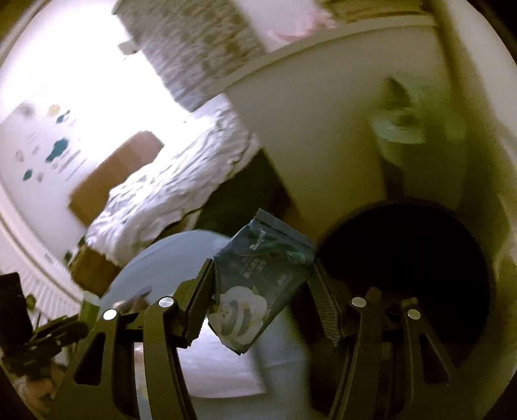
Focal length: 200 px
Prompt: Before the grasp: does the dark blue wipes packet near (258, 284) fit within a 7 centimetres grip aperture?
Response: yes

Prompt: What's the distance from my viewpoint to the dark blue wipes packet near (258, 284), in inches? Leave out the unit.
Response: 4.1

